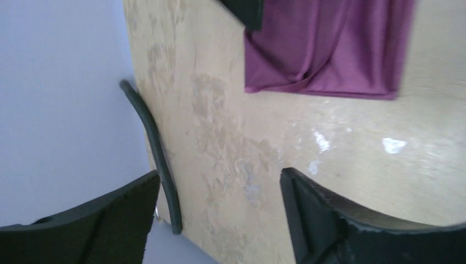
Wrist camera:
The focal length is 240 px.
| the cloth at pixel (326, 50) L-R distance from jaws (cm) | right: 10 |
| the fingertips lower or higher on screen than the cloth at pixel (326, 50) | lower |
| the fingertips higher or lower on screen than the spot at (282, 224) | higher |
